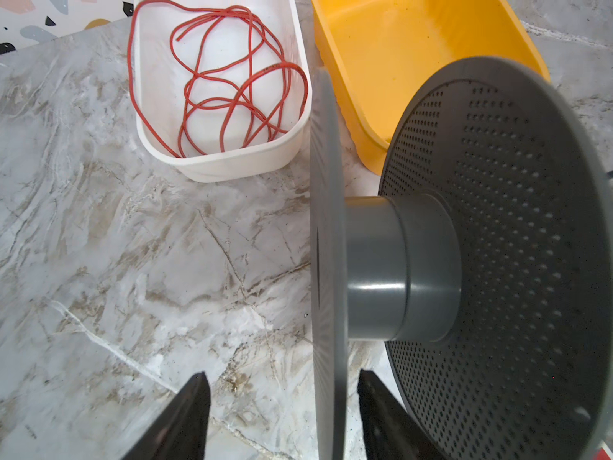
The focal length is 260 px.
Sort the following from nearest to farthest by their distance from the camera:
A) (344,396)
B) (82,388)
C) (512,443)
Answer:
(344,396), (512,443), (82,388)

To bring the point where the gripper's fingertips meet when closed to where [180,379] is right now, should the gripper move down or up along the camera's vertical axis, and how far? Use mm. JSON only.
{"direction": "down", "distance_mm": 79}

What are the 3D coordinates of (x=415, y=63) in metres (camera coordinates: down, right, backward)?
(-0.179, 0.123, -0.320)

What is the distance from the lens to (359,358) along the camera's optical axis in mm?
240

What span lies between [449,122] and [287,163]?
6.99 inches

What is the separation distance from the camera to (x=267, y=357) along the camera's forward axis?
0.24 m

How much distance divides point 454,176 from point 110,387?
1.059ft

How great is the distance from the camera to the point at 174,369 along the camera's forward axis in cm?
23.5

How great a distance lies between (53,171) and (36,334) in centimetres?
17.4

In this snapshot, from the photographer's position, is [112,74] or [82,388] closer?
[82,388]

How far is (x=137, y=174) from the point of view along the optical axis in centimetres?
28.7

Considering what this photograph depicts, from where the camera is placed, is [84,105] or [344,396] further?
[84,105]

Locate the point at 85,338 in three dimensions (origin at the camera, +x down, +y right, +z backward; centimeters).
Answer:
(10.3, -22.6, -24.0)

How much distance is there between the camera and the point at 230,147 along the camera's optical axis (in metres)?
0.29

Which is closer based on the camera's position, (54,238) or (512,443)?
(512,443)

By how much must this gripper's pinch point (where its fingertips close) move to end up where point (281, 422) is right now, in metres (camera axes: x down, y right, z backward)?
(0.107, -0.015, -0.134)

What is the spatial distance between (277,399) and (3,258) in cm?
33.5

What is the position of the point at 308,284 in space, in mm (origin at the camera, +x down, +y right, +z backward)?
(52, 1, -257)

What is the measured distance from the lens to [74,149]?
29.5cm

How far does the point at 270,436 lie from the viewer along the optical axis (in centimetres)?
22.2

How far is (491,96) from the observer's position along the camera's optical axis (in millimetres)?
102

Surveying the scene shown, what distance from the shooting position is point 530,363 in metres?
0.08

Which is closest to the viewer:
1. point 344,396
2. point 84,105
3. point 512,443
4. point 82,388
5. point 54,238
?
point 344,396

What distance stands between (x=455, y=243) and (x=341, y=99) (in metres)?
0.20

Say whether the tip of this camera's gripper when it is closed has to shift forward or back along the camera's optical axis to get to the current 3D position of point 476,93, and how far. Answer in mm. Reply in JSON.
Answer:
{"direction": "forward", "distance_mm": 18}

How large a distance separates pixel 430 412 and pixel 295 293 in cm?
15.2

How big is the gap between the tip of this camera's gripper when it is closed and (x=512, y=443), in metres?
0.07
